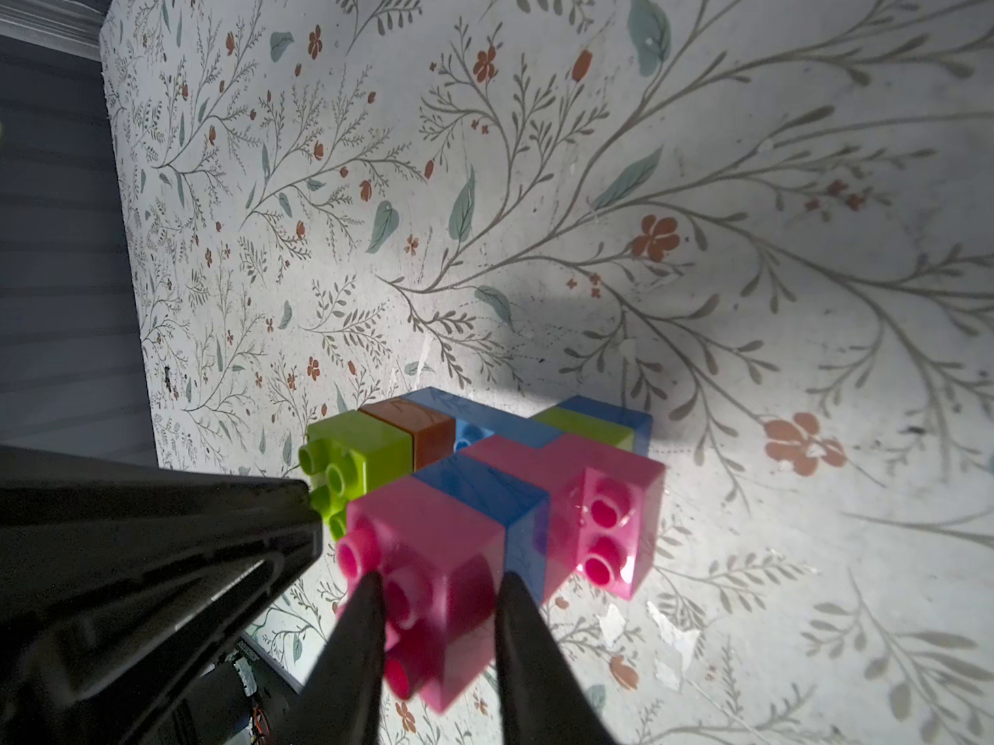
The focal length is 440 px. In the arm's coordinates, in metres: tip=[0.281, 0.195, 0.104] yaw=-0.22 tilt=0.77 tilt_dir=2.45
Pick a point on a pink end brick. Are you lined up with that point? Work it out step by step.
Pink end brick: at (422, 524)
Spot straight below the gripper: (451, 595)
Gap right in the image: about -0.005 m
Gap up in the image: about 0.015 m
Image right, in the arm's axes = (cos(yaw), sin(yaw)) = (cos(-0.22), sin(-0.22)) = (0.976, -0.218)
Image up, in the arm's axes = (-sin(yaw), cos(yaw)) = (0.218, 0.976)
Move = gap right * image right + gap up * image up = -0.005 * (0.976, -0.218) + 0.015 * (0.218, 0.976) = (-0.002, 0.016) m
New position = tip + move = (0.281, 0.195) + (-0.002, 0.016) = (0.279, 0.211) m
Length of the move = sqrt((-0.002)^2 + 0.016^2) = 0.016 m
Lined up (within 0.02 m)? 0.016 < 0.02, so yes
